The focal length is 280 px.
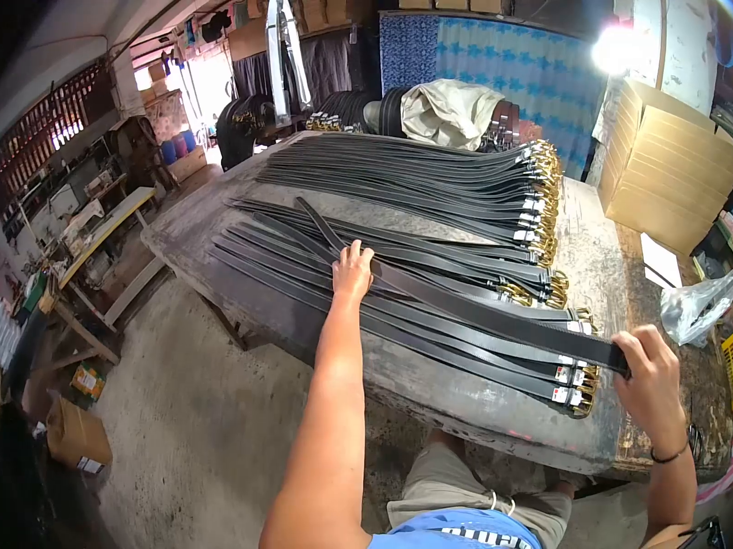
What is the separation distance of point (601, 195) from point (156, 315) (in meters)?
2.751

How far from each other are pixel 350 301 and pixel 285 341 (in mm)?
216

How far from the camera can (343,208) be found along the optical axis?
97.0 centimetres

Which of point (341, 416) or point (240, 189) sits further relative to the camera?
point (240, 189)

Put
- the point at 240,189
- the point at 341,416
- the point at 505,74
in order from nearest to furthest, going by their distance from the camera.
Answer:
the point at 341,416
the point at 240,189
the point at 505,74

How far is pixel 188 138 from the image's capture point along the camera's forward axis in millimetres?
3461

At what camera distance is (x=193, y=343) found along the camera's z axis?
1.518 metres

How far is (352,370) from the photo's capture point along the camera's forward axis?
1.286 feet

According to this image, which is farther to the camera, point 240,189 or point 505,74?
point 505,74

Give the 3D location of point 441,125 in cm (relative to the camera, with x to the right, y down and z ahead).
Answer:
(37.1, -76.8, 125.6)

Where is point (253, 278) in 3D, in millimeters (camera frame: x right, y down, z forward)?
(-315, 10, 744)

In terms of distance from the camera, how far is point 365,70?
7.481 ft

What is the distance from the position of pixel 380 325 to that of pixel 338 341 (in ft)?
0.674

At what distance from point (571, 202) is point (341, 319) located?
1.059 m

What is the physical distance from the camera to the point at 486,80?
1.695 m

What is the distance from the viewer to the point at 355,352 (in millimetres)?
428

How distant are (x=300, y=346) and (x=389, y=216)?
521 millimetres

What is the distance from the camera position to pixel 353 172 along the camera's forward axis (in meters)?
1.074

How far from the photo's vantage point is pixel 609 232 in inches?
30.61

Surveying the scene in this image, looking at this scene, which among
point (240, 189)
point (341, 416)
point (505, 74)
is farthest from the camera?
point (505, 74)

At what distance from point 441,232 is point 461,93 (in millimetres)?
867

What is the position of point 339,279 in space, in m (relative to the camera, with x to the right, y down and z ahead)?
(-0.055, 0.009, 0.573)
